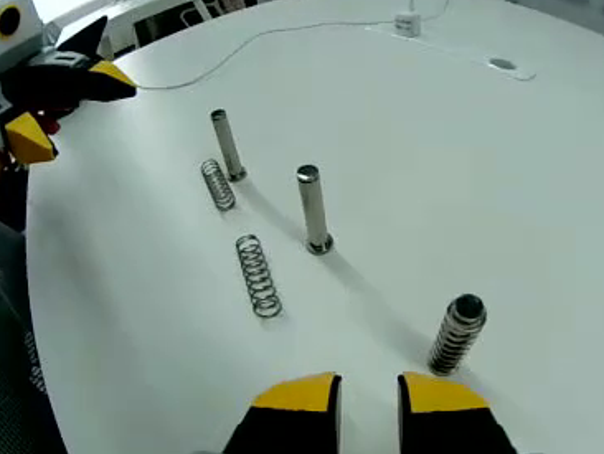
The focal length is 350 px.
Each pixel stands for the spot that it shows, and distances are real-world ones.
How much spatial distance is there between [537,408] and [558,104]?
347mm

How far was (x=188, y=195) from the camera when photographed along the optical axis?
0.890 feet

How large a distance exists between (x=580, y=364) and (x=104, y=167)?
43.4 cm

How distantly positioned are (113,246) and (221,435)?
6.63 inches

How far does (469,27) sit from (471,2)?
0.297 meters

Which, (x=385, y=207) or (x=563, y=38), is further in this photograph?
(x=563, y=38)

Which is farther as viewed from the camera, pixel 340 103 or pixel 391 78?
pixel 391 78

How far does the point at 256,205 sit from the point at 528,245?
0.624 ft

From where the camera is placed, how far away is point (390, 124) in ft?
0.984

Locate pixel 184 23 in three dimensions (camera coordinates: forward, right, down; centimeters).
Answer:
(215.9, -94.4, -145.4)

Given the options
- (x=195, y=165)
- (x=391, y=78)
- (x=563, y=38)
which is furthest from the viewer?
(x=563, y=38)

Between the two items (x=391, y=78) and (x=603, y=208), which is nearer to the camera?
(x=603, y=208)

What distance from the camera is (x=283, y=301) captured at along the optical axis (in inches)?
7.65

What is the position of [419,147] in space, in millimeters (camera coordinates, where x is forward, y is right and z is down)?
(271, 97, -66)

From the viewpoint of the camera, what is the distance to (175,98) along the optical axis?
418 mm

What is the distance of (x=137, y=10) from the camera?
5.406 feet

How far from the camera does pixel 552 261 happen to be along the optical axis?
177 mm

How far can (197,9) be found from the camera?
2.008 m

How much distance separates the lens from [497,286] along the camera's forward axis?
0.175 m

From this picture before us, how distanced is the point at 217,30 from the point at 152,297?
64.3 centimetres

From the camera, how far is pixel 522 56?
40.5 cm

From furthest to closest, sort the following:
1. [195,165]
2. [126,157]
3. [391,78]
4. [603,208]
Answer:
1. [391,78]
2. [126,157]
3. [195,165]
4. [603,208]

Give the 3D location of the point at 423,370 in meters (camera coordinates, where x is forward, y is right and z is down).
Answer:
(0.153, 0.057, 0.072)
